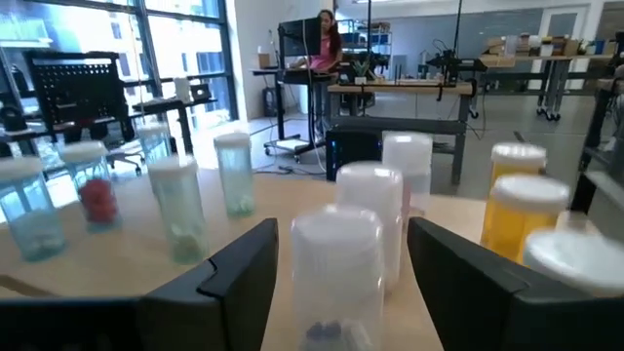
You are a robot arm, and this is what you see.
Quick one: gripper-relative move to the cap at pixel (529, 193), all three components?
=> Right by 7.2 centimeters, up by 0.6 centimeters and forward by 1.7 centimeters.
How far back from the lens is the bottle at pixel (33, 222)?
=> 19.4 centimeters.
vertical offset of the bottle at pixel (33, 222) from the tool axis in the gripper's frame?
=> Down by 4.0 centimeters.
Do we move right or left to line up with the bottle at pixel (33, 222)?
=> Left.
